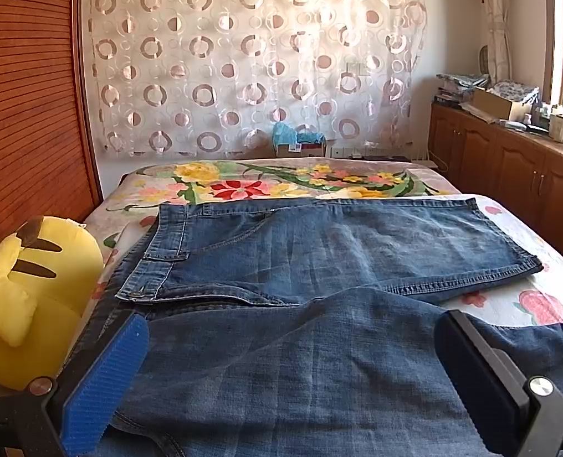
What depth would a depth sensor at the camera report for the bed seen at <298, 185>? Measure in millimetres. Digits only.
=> 1360
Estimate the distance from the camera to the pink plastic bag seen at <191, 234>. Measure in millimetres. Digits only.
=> can't see any pink plastic bag
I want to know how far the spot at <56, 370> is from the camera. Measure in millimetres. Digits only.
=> 463
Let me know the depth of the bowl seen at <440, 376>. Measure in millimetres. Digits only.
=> no bowl visible
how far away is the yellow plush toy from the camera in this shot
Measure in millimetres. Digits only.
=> 456
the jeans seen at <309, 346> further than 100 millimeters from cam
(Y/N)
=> Y
